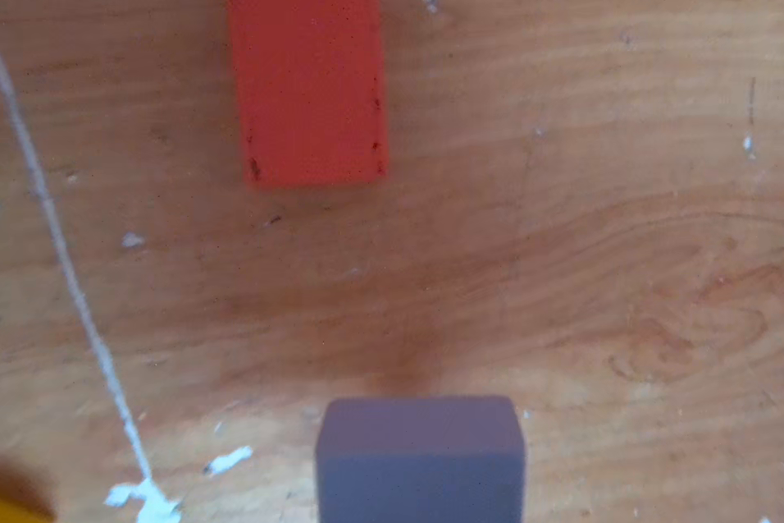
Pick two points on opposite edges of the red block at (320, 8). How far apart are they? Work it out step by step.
True span ≈ 2.9 cm
Opposite edges: (229, 17), (377, 3)
Apparent span = √((377 - 229)² + (17 - 3)²) = 149 px
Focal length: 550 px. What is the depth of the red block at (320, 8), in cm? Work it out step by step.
Distance from the camera = focal length · true span / apparent span = 550 · 2.9 / 149 = 10.7 cm
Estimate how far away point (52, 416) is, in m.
0.122
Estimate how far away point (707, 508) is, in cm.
15.5
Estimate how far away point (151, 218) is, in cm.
12.0
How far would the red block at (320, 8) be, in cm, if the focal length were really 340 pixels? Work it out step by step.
Distance from the camera = focal length · true span / apparent span = 340 · 2.9 / 149 = 6.6 cm
